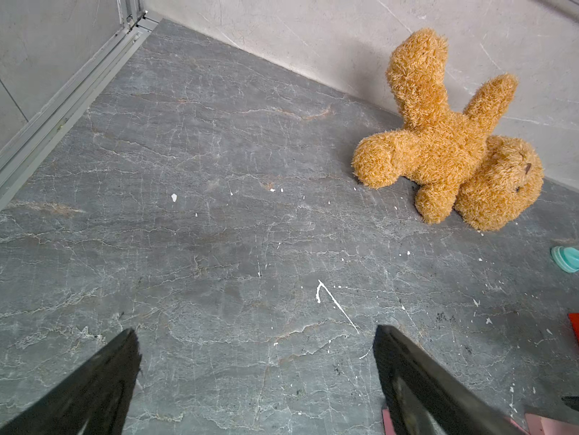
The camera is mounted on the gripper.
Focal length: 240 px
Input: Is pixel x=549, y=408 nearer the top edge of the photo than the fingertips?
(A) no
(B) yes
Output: (A) no
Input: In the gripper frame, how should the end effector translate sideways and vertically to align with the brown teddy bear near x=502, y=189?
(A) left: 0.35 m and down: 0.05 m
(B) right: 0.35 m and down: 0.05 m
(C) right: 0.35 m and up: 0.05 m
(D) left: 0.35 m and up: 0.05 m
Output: (B) right: 0.35 m and down: 0.05 m
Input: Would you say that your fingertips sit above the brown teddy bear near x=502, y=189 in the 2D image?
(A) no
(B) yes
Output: (A) no
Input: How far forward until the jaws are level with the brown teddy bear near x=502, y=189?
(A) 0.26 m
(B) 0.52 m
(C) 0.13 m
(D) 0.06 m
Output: (A) 0.26 m
